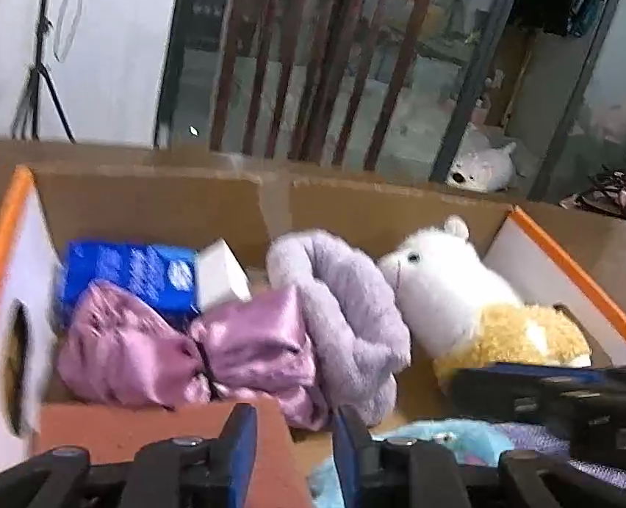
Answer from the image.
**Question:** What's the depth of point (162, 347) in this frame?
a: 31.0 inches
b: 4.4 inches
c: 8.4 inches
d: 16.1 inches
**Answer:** c

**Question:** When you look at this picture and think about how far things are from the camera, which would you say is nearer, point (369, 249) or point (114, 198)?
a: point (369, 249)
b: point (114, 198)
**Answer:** b

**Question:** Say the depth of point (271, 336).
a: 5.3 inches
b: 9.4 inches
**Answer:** b

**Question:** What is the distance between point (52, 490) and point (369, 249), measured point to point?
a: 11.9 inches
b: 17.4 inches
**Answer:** a

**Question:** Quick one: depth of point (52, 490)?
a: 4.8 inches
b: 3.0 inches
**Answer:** b

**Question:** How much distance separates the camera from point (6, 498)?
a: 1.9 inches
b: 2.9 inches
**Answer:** b

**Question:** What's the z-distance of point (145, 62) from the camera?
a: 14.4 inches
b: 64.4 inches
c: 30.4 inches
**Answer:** b

